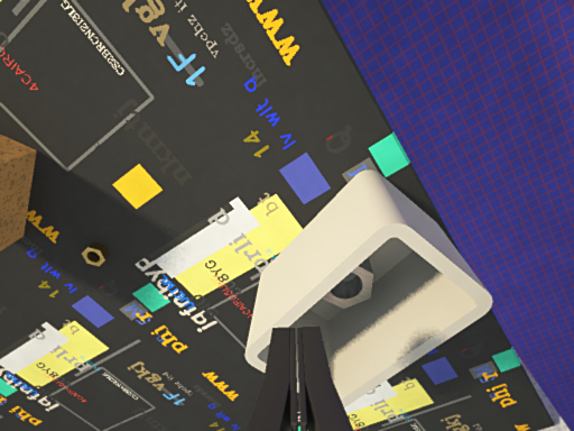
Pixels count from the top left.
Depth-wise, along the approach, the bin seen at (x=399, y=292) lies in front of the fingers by 8.9 centimetres.
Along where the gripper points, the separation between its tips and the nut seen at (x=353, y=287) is 10.8 centimetres.
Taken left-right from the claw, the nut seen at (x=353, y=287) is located 4.7 centimetres right.
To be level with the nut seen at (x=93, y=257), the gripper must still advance 12.8 centimetres.
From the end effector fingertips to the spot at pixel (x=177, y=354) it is 22.8 centimetres.
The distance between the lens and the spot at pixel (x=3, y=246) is 24.8 centimetres.
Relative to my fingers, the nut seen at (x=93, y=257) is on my left.
